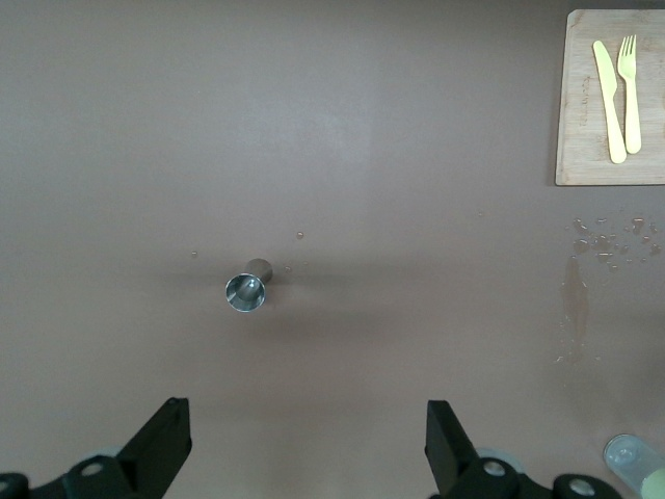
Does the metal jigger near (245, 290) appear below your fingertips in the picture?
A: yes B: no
B
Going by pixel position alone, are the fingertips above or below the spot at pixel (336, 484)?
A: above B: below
A
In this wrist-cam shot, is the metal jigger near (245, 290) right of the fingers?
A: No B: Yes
A
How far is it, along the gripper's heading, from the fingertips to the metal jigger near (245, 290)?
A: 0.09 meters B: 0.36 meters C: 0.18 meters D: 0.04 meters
B
